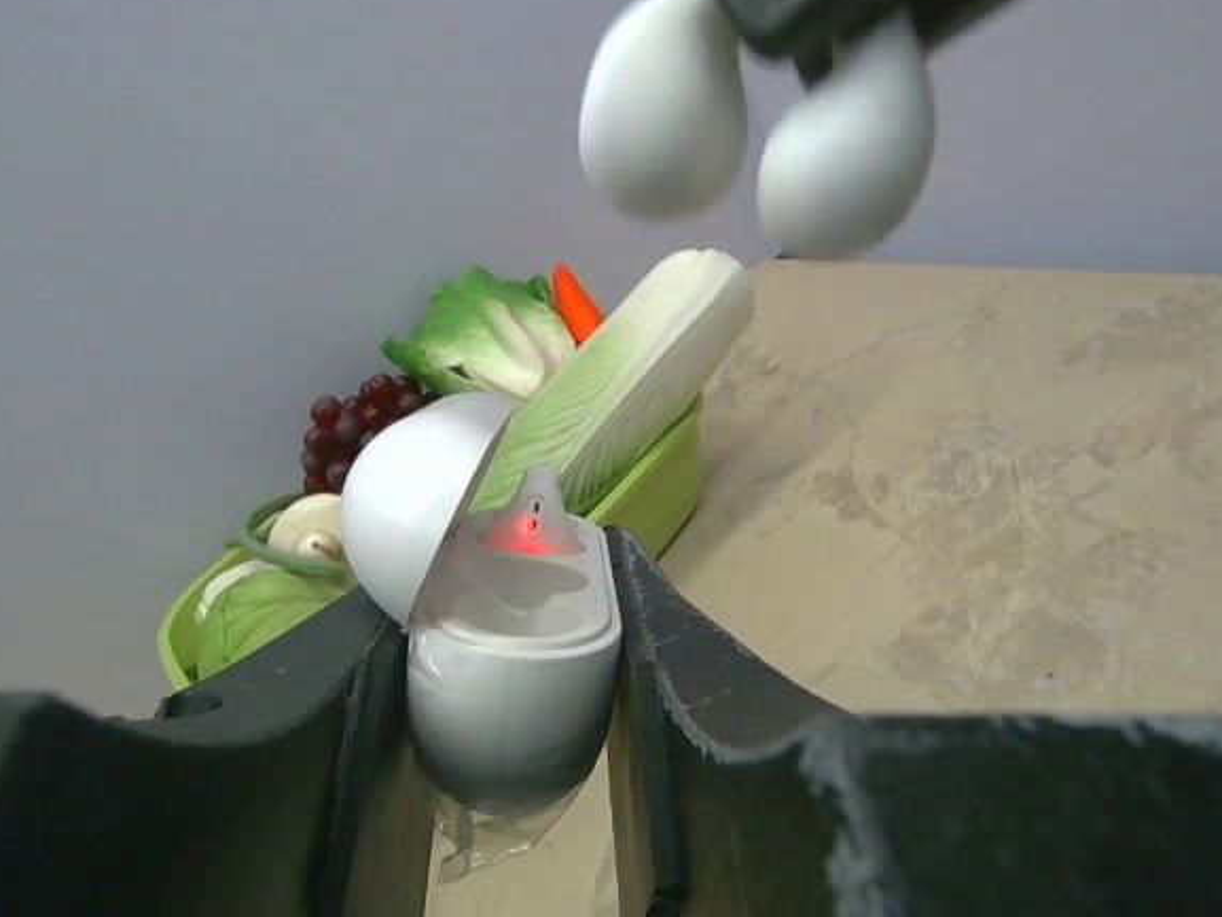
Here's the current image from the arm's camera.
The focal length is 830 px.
> What length does the charging case have? [centimetres] Reply in plain English.
About 5.0 centimetres, I think.
> what depth is the charging case at
[centimetres] Reply in plain English.
The charging case sits about 10.3 centimetres away.
